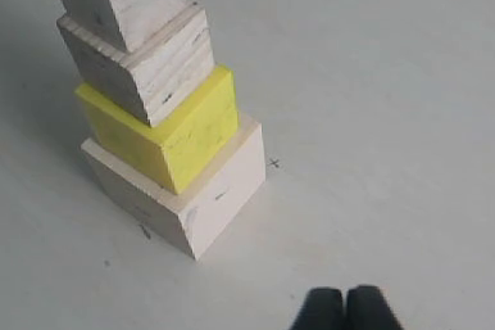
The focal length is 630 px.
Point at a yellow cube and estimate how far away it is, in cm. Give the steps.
Location: (168, 152)
Edges: (99, 142), (238, 124)
Size in the image = sqrt((238 - 99)^2 + (142 - 124)^2) = 140 px
True size ≈ 8.3 cm
Distance from the camera = focal length * true size / size in the image = 630 * 8.3 / 140 = 37.4 cm
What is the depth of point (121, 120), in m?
0.34
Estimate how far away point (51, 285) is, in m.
0.44
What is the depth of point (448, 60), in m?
0.55
